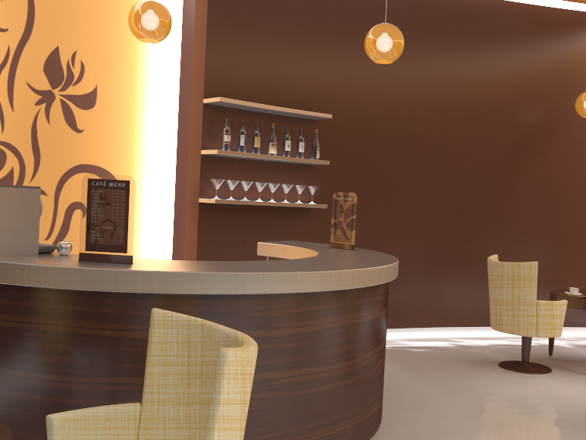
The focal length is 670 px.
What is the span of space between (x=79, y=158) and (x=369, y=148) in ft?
9.42

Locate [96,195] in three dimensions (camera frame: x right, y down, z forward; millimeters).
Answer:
(-920, -115, 3198)

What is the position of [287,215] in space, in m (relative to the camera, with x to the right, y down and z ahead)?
(-0.05, -0.04, 6.57)

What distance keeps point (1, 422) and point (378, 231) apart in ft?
17.3

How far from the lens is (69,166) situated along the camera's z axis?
5.85m

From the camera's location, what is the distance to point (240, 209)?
6.25 meters

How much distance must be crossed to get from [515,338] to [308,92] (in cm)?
363

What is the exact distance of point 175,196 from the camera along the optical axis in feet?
24.1

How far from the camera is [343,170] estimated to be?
6883 mm

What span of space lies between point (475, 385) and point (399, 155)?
2.71 meters

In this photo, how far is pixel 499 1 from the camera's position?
7487mm

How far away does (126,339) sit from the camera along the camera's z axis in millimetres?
3004

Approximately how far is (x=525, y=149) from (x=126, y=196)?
568cm

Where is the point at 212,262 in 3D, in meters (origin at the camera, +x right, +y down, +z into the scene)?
(-0.41, 0.22, 3.47)

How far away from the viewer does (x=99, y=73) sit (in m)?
6.02

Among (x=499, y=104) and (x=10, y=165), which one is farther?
(x=499, y=104)

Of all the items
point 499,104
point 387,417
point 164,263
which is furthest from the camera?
point 499,104

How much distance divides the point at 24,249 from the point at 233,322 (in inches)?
43.9

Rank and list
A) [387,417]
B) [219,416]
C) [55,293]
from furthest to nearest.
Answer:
[387,417] → [55,293] → [219,416]

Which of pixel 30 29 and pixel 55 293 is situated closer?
pixel 55 293

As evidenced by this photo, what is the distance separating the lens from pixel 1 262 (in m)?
3.04

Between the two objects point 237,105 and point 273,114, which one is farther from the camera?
point 273,114

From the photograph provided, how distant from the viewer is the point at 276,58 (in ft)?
21.0
